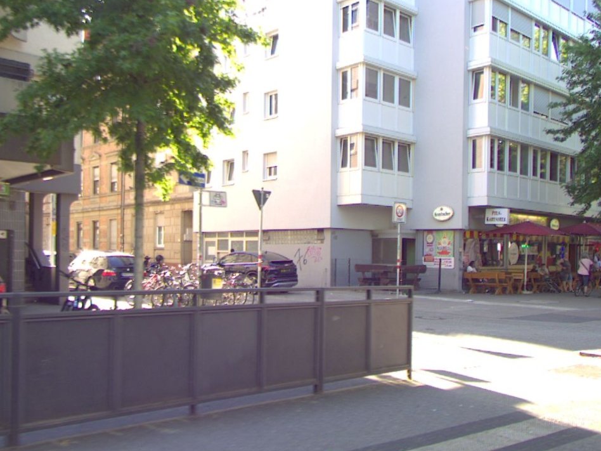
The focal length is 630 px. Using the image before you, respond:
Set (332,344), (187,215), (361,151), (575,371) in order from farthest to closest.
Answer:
1. (187,215)
2. (361,151)
3. (575,371)
4. (332,344)

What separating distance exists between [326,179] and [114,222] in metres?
18.6

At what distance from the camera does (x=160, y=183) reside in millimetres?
12142

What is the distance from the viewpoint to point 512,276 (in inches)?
1033

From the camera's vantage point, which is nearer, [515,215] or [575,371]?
[575,371]

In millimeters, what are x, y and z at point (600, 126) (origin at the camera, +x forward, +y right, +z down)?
(24083, 10675, -3386)

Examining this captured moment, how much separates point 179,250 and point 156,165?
24513 mm

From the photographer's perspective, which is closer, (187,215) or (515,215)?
(515,215)

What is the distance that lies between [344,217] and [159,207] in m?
13.3

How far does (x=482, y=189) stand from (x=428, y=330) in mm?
14586

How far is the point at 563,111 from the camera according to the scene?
1201 inches

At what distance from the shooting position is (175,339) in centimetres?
464

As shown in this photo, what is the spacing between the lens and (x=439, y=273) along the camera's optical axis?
27.0 metres

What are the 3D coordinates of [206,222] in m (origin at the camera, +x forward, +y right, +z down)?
(31.71, -4.77, -0.11)

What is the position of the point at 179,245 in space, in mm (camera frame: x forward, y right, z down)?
(33823, -6631, 1015)

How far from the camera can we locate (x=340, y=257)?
2641 cm

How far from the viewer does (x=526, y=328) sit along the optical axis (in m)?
13.6

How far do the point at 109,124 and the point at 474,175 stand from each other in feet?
60.2

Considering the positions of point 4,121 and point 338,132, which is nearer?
point 4,121

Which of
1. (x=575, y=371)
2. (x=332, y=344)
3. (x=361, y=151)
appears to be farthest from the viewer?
(x=361, y=151)

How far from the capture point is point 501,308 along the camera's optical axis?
1838 cm

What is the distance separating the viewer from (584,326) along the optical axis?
46.9ft

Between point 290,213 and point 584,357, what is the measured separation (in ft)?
61.3
